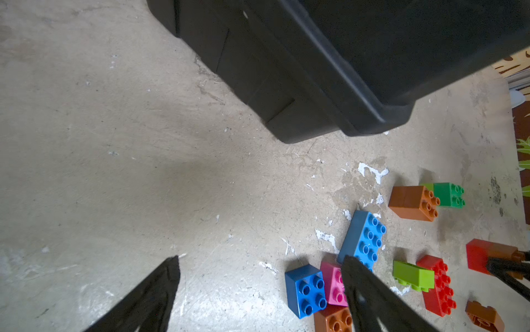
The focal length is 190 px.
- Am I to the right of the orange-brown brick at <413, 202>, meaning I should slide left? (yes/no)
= no
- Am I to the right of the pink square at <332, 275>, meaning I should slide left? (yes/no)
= no
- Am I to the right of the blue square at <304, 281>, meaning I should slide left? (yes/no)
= no
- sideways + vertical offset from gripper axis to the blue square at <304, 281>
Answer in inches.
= right 1.5 and down 3.3
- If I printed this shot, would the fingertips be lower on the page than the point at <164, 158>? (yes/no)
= yes
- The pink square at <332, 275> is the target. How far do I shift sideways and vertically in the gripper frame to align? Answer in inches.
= right 2.7 and down 3.5
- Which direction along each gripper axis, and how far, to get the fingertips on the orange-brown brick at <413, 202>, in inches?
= right 7.5, down 2.4 and forward 5.0
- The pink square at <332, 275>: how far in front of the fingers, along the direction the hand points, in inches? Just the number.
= 2.2
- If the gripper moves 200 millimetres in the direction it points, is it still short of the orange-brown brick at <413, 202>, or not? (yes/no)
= no
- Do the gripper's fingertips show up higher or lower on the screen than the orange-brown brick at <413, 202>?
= lower
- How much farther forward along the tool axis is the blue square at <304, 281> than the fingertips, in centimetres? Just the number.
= 4.6
